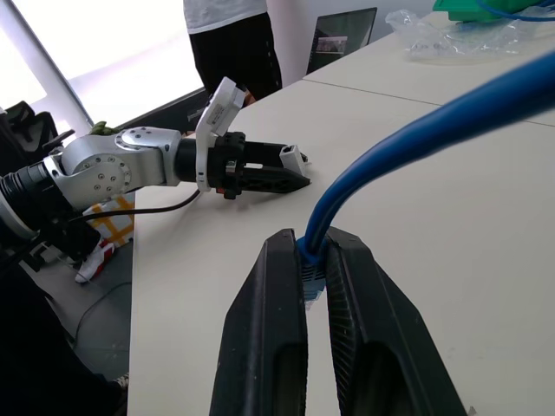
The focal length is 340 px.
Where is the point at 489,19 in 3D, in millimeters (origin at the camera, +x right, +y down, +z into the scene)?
(346, -303, 533)

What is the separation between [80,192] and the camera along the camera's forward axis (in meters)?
0.321

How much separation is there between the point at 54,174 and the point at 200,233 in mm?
147

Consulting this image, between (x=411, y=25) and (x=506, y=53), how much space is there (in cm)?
15.5

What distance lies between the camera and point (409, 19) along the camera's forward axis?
0.529 meters

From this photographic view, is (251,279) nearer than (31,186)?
Yes

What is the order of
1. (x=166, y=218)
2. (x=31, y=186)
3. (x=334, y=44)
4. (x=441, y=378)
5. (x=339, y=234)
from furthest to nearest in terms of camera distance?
(x=334, y=44) → (x=166, y=218) → (x=31, y=186) → (x=339, y=234) → (x=441, y=378)

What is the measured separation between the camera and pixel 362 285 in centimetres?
6.7

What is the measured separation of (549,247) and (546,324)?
0.181 ft

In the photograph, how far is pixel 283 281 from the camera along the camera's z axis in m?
0.069

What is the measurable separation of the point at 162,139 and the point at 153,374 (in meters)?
0.223

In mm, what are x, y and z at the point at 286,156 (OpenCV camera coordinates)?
(15, -56, 362)

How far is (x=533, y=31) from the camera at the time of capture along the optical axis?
455 mm

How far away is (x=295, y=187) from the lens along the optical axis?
1.163 feet

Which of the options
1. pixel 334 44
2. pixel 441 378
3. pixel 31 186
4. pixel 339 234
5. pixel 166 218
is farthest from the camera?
pixel 334 44

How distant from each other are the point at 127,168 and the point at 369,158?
0.316m

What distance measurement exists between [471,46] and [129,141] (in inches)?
18.93

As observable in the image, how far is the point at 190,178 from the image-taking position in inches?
14.31

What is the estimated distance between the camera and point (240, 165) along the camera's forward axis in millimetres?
347

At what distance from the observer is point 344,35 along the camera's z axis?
104.8 centimetres

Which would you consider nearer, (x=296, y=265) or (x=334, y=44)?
(x=296, y=265)

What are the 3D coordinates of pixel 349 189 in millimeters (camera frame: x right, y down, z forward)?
(15, -4, 66)
